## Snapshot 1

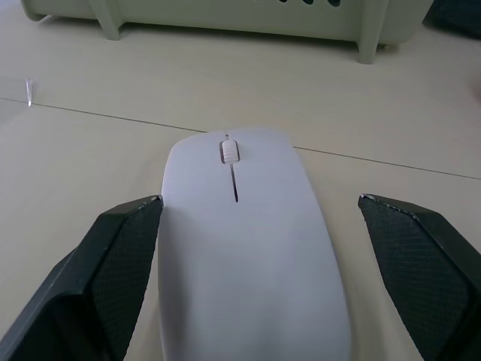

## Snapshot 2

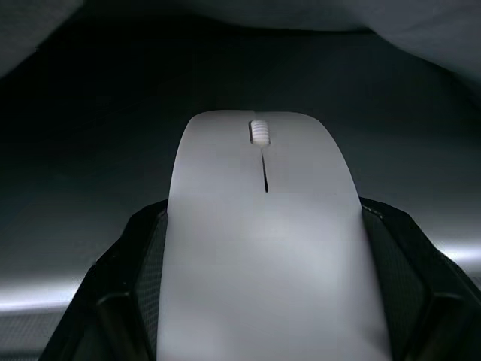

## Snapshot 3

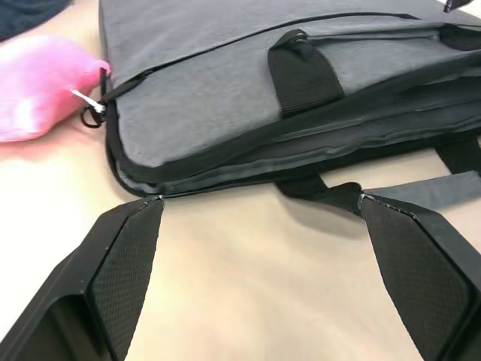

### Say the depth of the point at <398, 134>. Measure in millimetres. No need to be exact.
Estimated at 201 mm.

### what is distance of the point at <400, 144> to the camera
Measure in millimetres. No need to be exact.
I'd say 212 mm.

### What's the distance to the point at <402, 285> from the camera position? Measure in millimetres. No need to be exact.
Around 77 mm.

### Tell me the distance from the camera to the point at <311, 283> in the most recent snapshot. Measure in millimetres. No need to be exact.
The camera is 163 mm from the point at <311, 283> in the most recent snapshot.

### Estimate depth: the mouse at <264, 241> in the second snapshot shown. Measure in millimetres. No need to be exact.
Depth: 77 mm.

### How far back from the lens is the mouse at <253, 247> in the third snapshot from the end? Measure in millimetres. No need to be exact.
Estimated at 86 mm.

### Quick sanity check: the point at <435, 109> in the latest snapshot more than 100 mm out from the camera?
yep

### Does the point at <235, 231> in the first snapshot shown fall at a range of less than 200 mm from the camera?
yep

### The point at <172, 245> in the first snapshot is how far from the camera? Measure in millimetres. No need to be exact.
About 90 mm.

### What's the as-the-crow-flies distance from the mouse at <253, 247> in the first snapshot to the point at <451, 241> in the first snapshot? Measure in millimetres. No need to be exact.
I get 48 mm.

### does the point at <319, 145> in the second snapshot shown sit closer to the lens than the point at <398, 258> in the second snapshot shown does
nope

